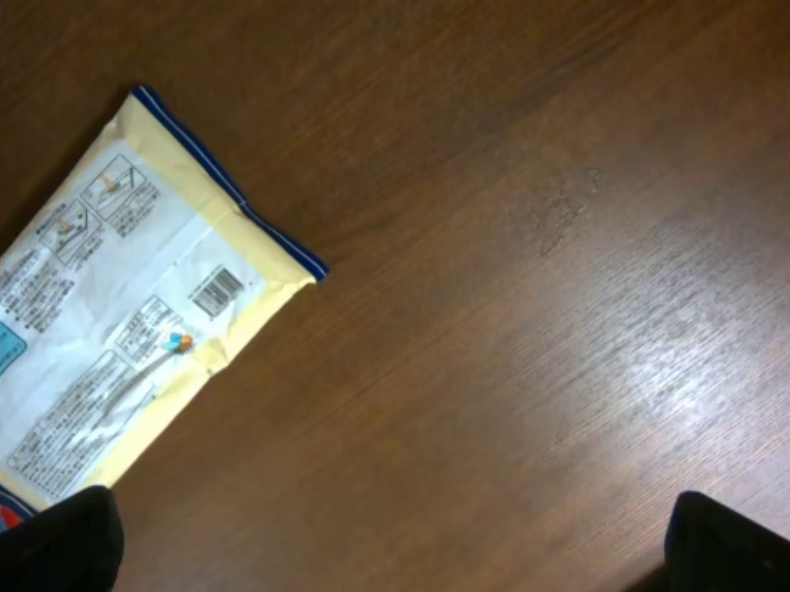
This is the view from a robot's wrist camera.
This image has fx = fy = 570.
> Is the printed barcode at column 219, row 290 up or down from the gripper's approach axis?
down
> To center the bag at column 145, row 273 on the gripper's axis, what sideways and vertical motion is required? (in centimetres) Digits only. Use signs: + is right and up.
-13.1, -3.4
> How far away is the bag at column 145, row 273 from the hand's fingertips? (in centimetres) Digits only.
24.7
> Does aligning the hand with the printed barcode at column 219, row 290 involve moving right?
no
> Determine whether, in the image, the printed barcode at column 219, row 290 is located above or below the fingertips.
above
